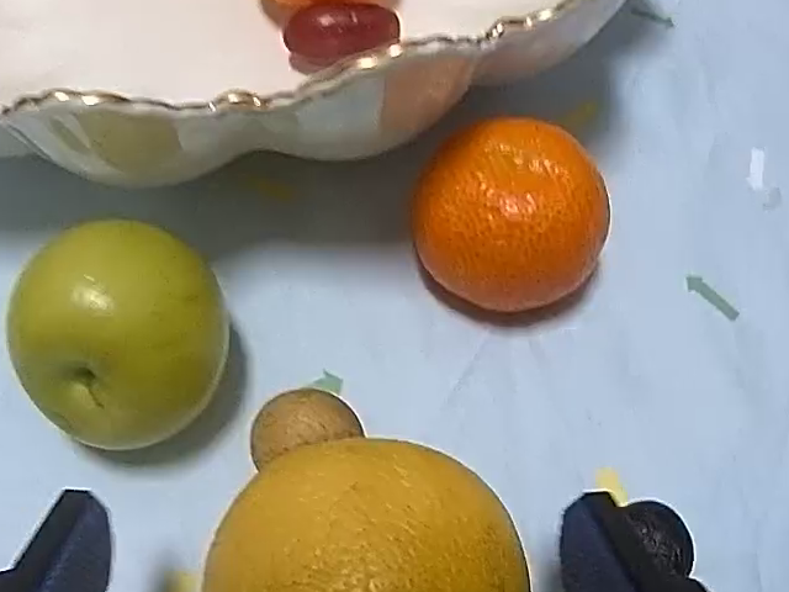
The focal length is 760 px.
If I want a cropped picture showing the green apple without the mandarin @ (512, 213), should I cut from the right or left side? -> Right.
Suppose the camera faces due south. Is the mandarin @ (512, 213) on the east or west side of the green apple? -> West.
